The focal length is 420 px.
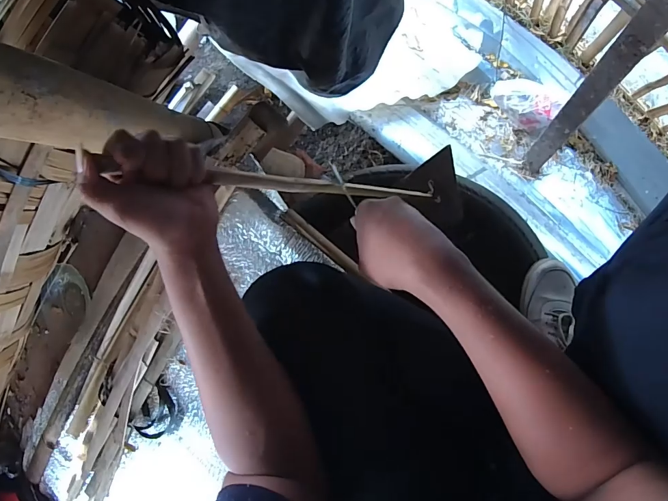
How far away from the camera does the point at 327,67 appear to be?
70.0cm

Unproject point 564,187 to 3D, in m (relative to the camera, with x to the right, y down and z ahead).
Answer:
(0.599, -0.164, 0.972)

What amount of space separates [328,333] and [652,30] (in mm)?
605

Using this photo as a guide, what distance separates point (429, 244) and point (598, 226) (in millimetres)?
886

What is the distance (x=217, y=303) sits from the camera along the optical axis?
1.091 ft

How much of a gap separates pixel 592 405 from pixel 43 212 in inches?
25.37

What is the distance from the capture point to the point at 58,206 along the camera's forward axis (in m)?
0.497

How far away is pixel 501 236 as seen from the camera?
664mm

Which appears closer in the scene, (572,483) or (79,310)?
(572,483)

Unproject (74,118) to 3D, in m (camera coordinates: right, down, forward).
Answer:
(-0.254, -0.123, 0.335)

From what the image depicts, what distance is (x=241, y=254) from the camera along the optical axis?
1.880 feet

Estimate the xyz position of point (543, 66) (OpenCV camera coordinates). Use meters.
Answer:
(0.553, -0.497, 0.945)

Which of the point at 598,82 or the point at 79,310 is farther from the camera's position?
the point at 79,310

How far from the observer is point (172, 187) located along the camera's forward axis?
0.295 meters

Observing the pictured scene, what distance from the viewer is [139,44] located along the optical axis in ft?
1.410

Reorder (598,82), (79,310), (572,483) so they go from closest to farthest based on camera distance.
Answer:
(572,483) → (598,82) → (79,310)

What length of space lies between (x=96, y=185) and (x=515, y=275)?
2.029ft

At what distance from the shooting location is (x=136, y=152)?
0.891 feet

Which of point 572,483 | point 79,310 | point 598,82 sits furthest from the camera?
point 79,310

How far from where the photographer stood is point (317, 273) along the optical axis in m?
0.431

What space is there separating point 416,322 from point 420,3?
3.377 feet

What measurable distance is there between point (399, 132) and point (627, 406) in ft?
2.747
